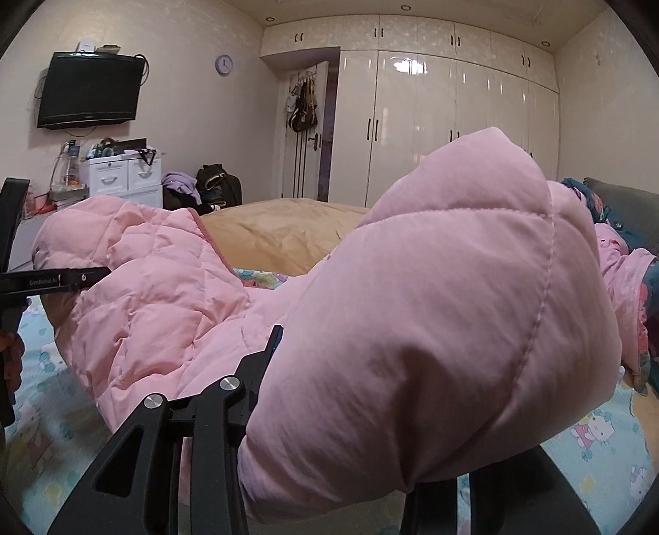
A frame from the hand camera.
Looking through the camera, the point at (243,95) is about 2.28 metres away.
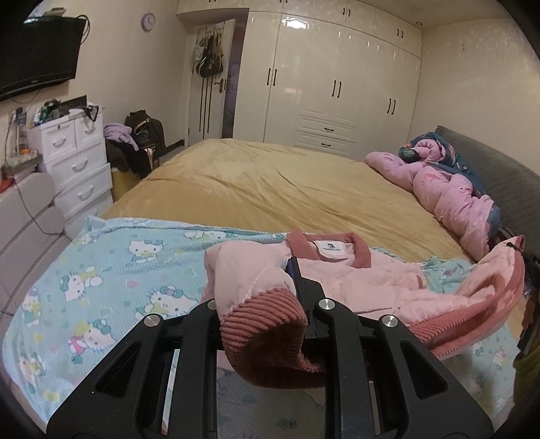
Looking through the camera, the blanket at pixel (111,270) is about 0.36 metres away.
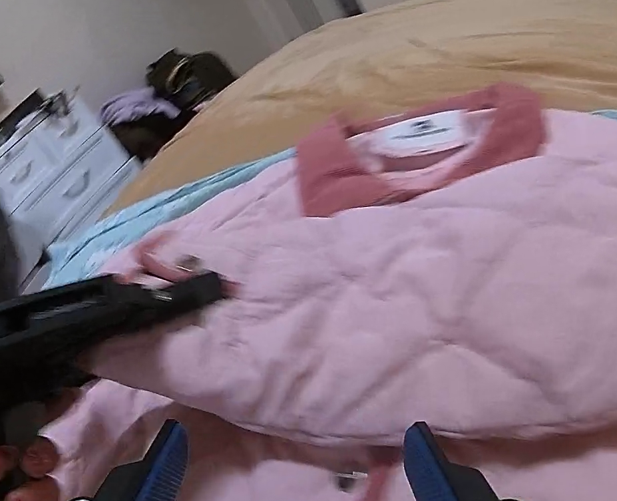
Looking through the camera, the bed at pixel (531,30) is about 0.59 metres away.
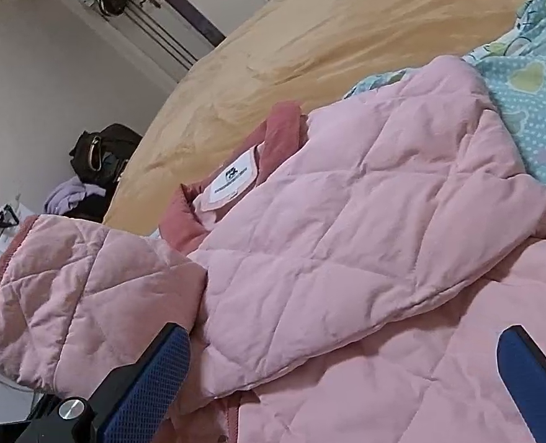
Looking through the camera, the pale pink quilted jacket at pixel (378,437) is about 0.17 metres away.
